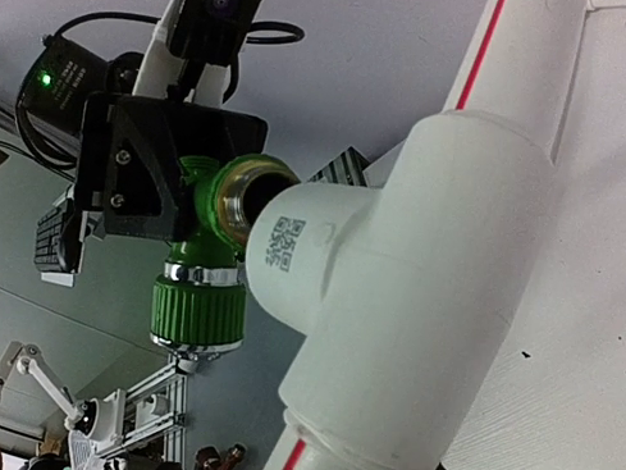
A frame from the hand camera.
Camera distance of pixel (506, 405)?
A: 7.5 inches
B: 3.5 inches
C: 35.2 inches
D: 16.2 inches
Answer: D
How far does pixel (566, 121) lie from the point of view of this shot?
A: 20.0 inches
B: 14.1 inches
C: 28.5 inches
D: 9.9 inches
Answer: A
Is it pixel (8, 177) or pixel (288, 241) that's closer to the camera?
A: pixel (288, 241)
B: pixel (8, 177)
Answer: A
